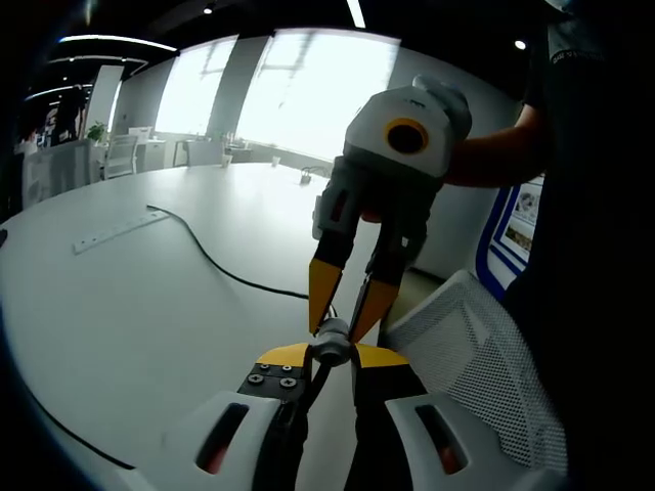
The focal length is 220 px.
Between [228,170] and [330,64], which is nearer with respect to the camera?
[228,170]

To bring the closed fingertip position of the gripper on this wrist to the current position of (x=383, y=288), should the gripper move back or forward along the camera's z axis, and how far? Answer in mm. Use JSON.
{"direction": "forward", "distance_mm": 24}

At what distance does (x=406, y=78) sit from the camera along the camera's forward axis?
1.769 metres

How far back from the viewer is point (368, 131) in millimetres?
124

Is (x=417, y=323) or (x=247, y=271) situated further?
(x=247, y=271)

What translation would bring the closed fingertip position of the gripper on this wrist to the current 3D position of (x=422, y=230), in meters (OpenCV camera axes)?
(0.065, -0.071, 0.037)

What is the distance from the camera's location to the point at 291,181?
1.339m

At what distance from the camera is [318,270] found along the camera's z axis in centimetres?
14.0

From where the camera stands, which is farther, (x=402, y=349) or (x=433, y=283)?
(x=433, y=283)

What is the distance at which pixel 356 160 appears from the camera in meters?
0.152

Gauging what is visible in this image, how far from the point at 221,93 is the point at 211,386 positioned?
3777mm

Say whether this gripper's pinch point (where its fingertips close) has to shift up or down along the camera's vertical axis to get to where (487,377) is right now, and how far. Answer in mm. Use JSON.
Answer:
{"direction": "down", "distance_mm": 82}

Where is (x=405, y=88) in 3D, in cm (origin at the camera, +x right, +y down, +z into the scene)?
(4.9, -10.5, 10.7)

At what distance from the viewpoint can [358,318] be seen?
13.8cm

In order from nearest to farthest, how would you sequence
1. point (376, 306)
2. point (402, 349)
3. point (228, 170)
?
1. point (376, 306)
2. point (402, 349)
3. point (228, 170)

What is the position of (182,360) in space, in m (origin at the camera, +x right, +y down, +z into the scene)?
(-0.173, 0.132, 0.183)

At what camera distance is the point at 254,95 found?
2390 mm

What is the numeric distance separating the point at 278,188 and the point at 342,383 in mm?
996

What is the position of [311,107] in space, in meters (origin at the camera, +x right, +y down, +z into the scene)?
(-0.237, -1.730, 2.270)

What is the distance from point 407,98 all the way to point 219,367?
30.4 cm

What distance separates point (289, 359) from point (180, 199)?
0.723 m

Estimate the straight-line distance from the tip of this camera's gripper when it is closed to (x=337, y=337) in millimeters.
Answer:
7

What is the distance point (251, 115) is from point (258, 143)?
511 mm

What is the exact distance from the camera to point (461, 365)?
197 mm

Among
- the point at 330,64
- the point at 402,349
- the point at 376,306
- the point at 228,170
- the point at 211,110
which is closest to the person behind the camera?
the point at 376,306

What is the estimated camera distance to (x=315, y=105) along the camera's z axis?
2248mm

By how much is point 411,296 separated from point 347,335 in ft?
6.847
